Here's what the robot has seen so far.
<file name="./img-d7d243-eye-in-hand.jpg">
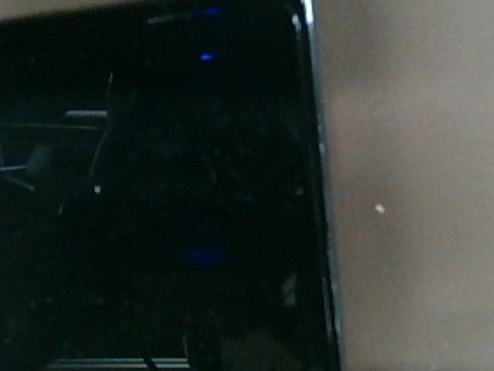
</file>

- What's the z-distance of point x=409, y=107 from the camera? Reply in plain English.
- The z-distance from the camera to point x=409, y=107 is 12.5 centimetres.
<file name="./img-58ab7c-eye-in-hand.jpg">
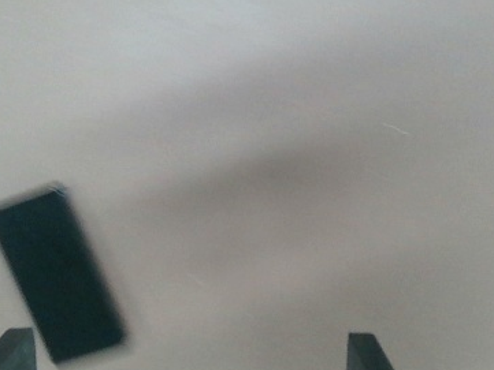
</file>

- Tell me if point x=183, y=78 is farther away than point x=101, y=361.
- no
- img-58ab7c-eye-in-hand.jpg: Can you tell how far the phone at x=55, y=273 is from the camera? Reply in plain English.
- The distance from the camera to the phone at x=55, y=273 is 46.5 centimetres.
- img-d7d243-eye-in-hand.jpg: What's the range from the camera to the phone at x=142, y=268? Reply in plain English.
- The phone at x=142, y=268 sits 12.0 centimetres from the camera.
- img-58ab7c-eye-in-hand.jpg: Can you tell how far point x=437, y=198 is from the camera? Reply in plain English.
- The range from the camera to point x=437, y=198 is 45.7 centimetres.
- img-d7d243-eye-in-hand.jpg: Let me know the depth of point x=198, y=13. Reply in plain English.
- Looking through the camera, point x=198, y=13 is about 10.5 centimetres away.
